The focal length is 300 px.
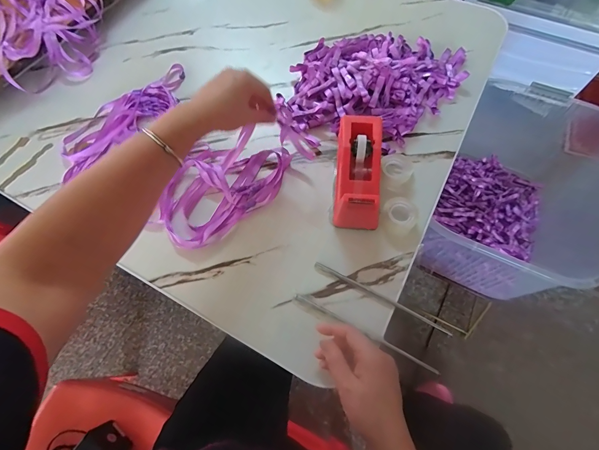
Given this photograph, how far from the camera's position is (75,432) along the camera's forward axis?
662mm

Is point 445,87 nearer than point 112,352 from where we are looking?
Yes

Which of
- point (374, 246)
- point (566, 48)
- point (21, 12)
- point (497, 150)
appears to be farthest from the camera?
point (497, 150)

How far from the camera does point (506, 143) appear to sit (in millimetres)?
1517

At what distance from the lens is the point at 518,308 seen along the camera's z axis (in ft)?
3.708

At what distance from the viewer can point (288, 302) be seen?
0.383 m

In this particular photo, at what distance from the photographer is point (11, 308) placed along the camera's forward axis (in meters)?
0.222

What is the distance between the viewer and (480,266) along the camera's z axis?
2.594 ft

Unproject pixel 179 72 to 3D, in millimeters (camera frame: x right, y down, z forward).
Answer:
(-228, -290, 570)

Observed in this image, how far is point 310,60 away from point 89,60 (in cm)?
44.1

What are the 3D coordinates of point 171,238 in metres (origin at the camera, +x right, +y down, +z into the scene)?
(-0.181, 0.019, 0.425)

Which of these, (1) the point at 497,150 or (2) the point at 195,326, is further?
(1) the point at 497,150

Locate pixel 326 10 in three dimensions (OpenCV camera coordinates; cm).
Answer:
(6.1, -48.9, 68.2)

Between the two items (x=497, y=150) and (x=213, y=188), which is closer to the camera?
(x=213, y=188)

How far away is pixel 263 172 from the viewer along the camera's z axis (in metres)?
0.473

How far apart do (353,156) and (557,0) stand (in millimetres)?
1527

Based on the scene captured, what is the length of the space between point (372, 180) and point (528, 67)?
1545 mm

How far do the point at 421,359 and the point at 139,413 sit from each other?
2.832ft

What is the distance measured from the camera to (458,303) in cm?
109.5

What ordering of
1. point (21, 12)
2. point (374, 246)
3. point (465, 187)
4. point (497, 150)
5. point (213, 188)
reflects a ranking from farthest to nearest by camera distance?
point (497, 150)
point (465, 187)
point (21, 12)
point (213, 188)
point (374, 246)

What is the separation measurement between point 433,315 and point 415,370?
20.0 centimetres

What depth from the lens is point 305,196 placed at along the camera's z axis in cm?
45.0

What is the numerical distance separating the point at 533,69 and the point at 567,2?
0.828 feet
